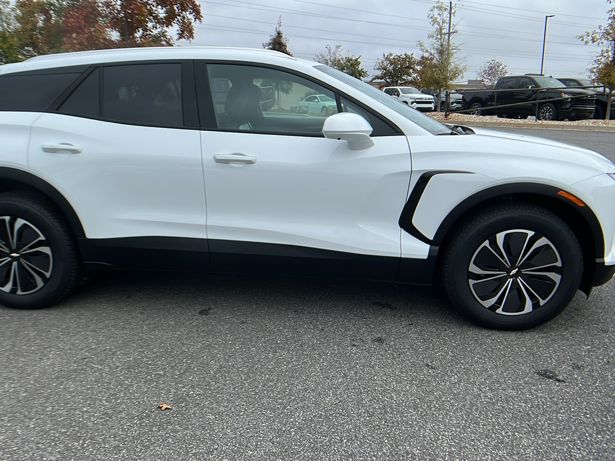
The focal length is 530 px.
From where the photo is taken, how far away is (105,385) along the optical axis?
2632 mm

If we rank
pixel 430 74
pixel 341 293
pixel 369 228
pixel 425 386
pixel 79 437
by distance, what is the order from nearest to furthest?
pixel 79 437 < pixel 425 386 < pixel 369 228 < pixel 341 293 < pixel 430 74

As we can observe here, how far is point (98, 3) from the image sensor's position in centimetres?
1203

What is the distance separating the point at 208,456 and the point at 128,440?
369mm

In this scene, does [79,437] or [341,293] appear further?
[341,293]

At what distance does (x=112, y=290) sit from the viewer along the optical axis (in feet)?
13.0

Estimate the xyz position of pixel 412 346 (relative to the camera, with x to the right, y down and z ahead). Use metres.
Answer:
(0.61, 0.68, 3.14)

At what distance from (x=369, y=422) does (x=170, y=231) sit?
1725 mm

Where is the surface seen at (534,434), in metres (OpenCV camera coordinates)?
(0.98, 0.88, 2.36)

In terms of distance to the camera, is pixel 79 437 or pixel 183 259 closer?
pixel 79 437

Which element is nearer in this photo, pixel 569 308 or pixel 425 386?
pixel 425 386

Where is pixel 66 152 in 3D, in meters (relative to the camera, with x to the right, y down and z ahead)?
(-1.54, -0.50, 3.31)

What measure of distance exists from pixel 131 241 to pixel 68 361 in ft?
2.83

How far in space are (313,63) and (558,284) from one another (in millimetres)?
2062

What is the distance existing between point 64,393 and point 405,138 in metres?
2.33

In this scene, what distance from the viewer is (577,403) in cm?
260

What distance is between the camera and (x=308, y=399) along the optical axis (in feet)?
8.42

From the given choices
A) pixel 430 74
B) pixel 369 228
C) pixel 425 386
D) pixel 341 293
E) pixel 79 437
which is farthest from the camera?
pixel 430 74

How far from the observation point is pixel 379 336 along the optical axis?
3.26 metres

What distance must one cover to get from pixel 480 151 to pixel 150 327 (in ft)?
7.52

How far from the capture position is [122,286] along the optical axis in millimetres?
4048

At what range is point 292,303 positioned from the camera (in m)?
3.74

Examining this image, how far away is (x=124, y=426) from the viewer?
2318mm
